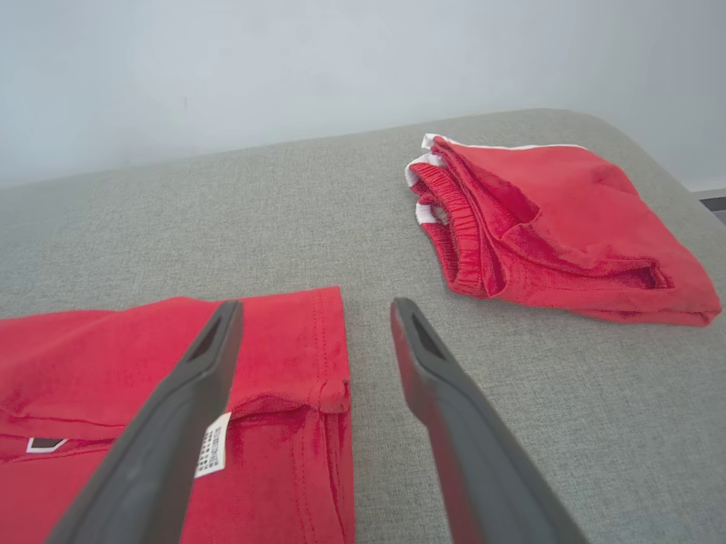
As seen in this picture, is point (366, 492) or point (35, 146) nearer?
point (366, 492)

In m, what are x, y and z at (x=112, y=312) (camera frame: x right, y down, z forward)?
(-0.161, 0.025, 0.222)

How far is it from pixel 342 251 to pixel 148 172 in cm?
24.1

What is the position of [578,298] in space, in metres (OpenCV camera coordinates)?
(0.120, 0.015, 0.217)

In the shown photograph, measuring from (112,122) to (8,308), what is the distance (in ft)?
1.143

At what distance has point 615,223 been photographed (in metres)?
0.244

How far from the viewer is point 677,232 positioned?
11.82 inches

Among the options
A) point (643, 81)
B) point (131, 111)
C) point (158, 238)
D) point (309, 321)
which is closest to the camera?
point (309, 321)

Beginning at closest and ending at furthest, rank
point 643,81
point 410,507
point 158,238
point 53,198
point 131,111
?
point 410,507, point 158,238, point 53,198, point 131,111, point 643,81

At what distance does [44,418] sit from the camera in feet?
0.588

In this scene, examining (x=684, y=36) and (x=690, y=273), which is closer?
(x=690, y=273)

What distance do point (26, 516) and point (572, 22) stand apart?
2.279 feet

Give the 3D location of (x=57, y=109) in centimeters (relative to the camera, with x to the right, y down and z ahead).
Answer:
(-40.3, -21.6, 46.2)

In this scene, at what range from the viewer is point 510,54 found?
0.515 meters

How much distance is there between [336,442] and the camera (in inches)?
7.03

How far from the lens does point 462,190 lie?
0.247 metres

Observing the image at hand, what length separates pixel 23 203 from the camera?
13.16 inches

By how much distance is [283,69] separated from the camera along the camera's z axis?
18.98 inches

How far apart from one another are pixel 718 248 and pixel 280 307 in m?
0.321

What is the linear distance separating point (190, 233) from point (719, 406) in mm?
356

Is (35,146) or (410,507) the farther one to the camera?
(35,146)

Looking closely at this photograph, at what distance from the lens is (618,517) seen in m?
0.168

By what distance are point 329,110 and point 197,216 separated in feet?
0.979
